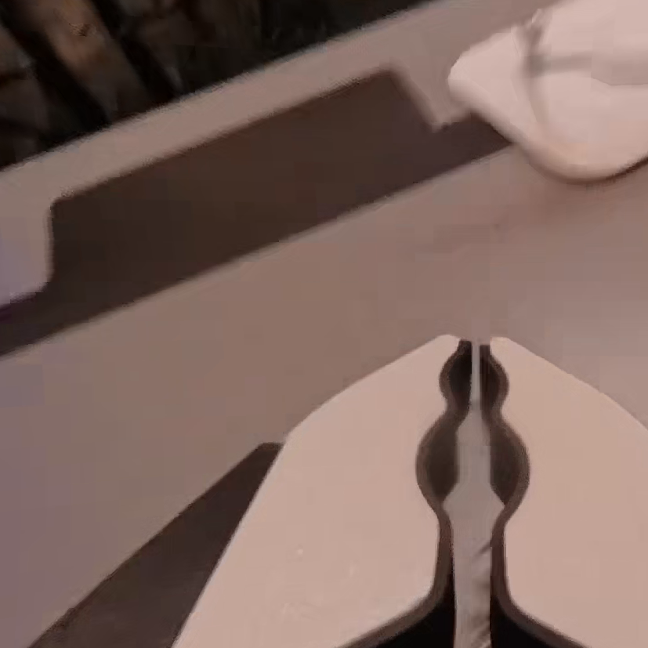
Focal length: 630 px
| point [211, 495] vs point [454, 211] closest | point [211, 495] |
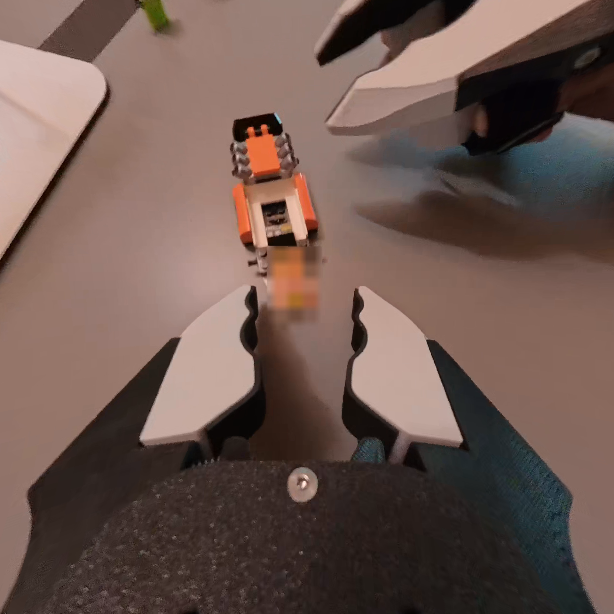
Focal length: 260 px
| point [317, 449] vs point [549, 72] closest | point [549, 72] |
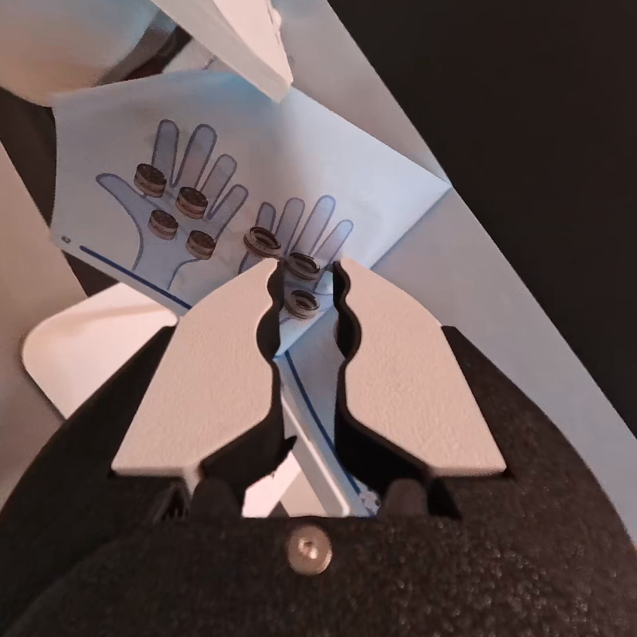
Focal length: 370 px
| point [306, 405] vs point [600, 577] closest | point [600, 577] |
